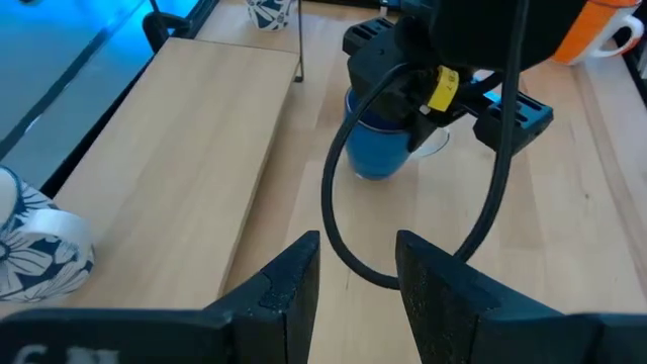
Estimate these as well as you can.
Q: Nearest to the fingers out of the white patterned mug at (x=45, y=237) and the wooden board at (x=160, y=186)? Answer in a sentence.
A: The white patterned mug — that one's closer.
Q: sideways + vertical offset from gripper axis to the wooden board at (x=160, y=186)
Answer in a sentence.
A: The alignment correction needed for the wooden board at (x=160, y=186) in the gripper frame is 18.5 cm left and 6.2 cm down.
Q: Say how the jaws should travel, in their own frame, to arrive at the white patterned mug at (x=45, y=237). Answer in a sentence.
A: Move 20.9 cm left, 5.7 cm down and 10.5 cm forward.
